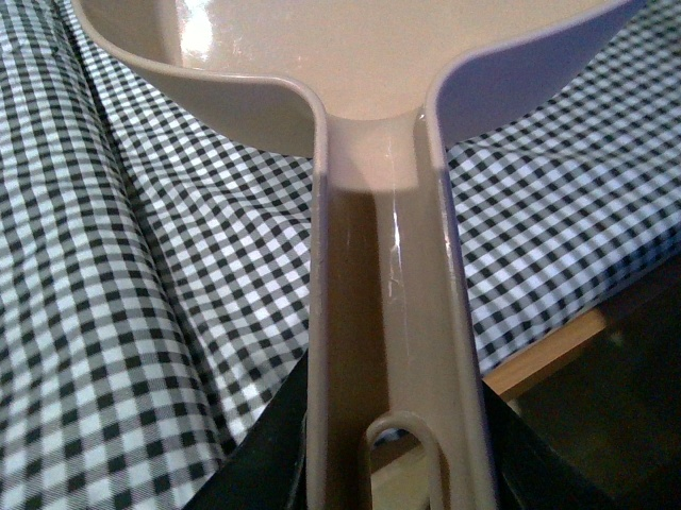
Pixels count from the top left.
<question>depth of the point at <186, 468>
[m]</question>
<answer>Depth: 0.258 m.</answer>
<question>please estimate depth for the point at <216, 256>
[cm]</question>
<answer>Maybe 42.1 cm.</answer>
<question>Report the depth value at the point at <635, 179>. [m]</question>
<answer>Maybe 0.432 m.</answer>
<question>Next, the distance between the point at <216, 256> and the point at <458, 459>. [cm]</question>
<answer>They're about 38.1 cm apart.</answer>
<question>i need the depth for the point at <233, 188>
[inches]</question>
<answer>Close to 18.9 in.</answer>
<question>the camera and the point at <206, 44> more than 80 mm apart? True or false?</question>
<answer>True.</answer>
